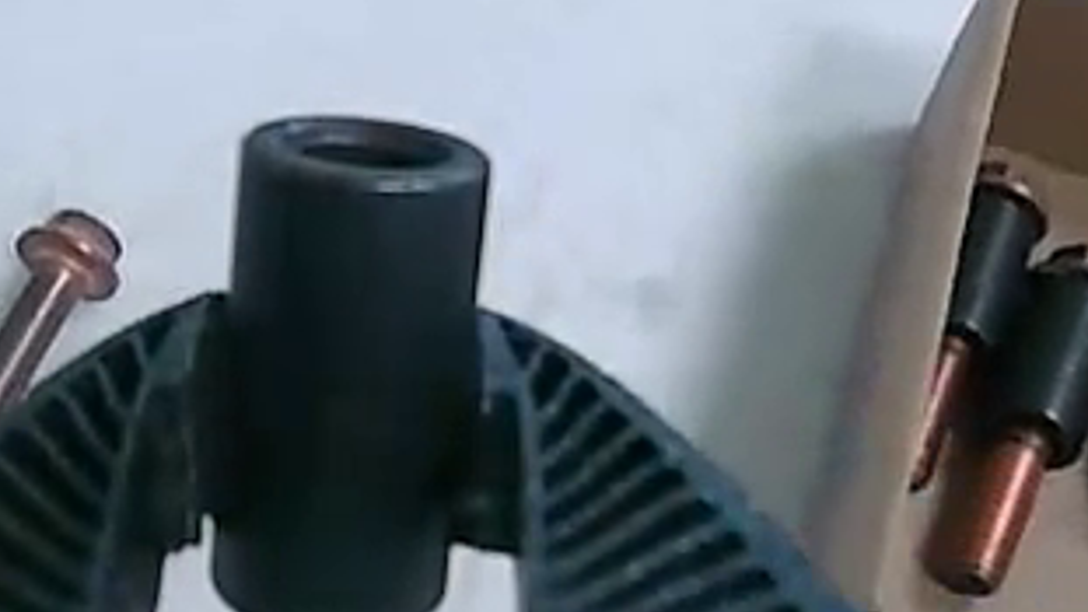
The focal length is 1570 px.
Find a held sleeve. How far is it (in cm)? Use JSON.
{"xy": [358, 250], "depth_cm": 11.9}
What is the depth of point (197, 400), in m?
0.122
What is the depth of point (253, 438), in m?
0.125
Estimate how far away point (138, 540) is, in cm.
10.7
